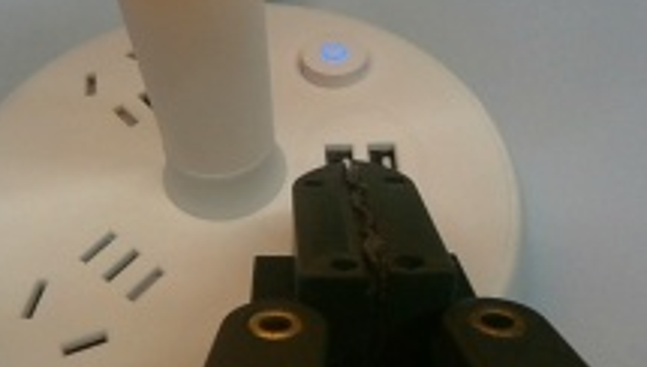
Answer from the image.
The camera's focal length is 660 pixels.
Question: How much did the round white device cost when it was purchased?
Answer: The purchase price cannot be determined from the photo.

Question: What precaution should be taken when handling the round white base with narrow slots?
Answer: One should avoid pushing any metal part into the slots, as they may be electrical outlets.

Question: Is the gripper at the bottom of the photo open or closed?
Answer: The gripper is closed, with its two jaws pressed together.

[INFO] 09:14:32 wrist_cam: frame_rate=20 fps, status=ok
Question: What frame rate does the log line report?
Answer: 20 fps

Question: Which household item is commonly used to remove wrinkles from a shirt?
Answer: A clothes iron

Question: What's the spatial distance between point x=344, y=118 and the stem at x=191, y=4?
Answer: 2.2 inches

